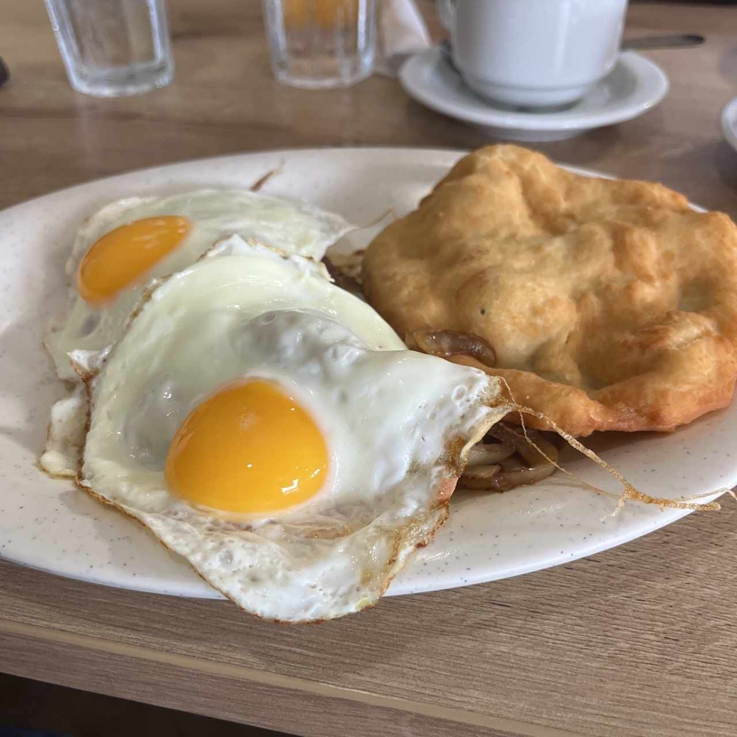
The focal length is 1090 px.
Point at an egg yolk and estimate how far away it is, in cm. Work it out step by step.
Pixel: (247, 452)
Opposite edges: (166, 458), (326, 446)
Size in the image = sqrt((326 - 166)**2 + (458 - 446)**2) = 160 px
Physical size ~ 4.6 cm
Distance from the camera = focal length * physical size / size in the image = 1090 * 4.6 / 160 = 31.3 cm
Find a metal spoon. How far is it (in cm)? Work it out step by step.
Pixel: (664, 42)
Opposite edges: (621, 45), (705, 39)
Size in the image = sqrt((705 - 621)**2 + (45 - 39)**2) = 84 px
Physical size ~ 4.3 cm
Distance from the camera = focal length * physical size / size in the image = 1090 * 4.3 / 84 = 55.8 cm
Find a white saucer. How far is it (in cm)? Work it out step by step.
Pixel: (536, 126)
Opposite edges: (406, 91), (660, 99)
Size in the image = sqrt((660 - 406)**2 + (99 - 91)**2) = 254 px
Physical size ~ 12.1 cm
Distance from the camera = focal length * physical size / size in the image = 1090 * 12.1 / 254 = 51.9 cm
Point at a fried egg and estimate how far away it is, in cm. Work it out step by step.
Pixel: (281, 435)
Opposite edges: (80, 355), (446, 511)
Size in the image = sqrt((446 - 80)**2 + (511 - 355)**2) = 398 px
Physical size ~ 11.6 cm
Distance from the camera = focal length * physical size / size in the image = 1090 * 11.6 / 398 = 31.8 cm
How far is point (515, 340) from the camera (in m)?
0.352
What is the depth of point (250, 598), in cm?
29.2
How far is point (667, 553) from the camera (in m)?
0.326
